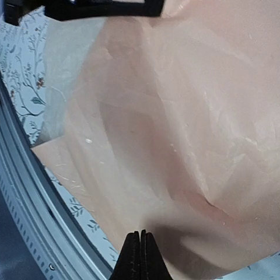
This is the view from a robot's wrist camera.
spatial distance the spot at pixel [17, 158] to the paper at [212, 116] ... 25.7 cm
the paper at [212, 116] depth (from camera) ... 10.3 cm
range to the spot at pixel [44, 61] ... 20.8 cm
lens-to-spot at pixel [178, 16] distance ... 11.5 cm
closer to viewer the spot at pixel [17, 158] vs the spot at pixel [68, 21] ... the spot at pixel [68, 21]
